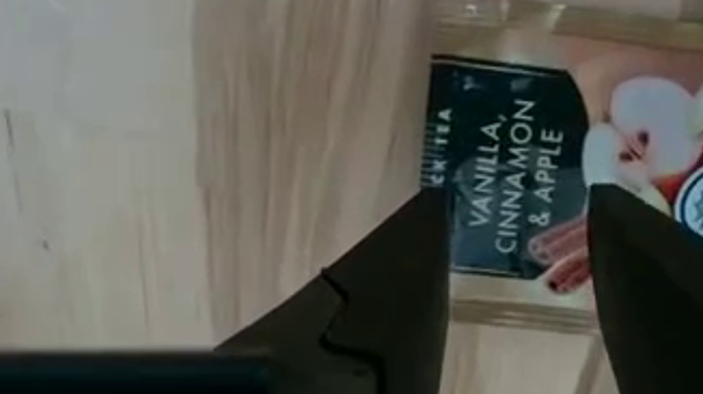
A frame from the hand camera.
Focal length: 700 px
Determine whether the gripper is lined up with the cream apple sachet near (x=673, y=110) to a tolerance of 2 centimetres. True or false?
False

What distance separates the cream apple sachet near (x=673, y=110) from the camera (centimetres)? Digits only.
13.2

